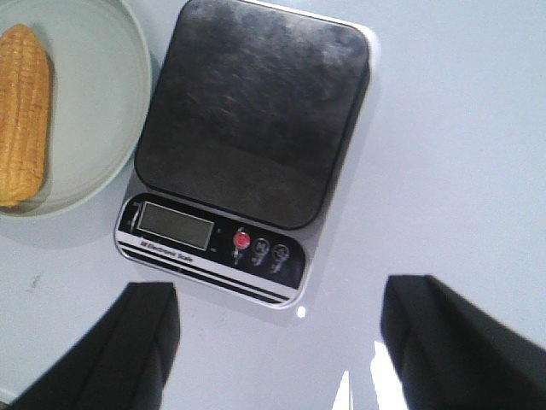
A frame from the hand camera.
How far is pixel [327, 311] from me, looking through this camera?
Answer:
About 0.311 metres.
Give me the direct distance from pixel [191, 350] to pixel [242, 236].
Answer:
About 0.102 metres.
How far is pixel [390, 354] to pixel [114, 333]?
Answer:
About 0.070 metres.
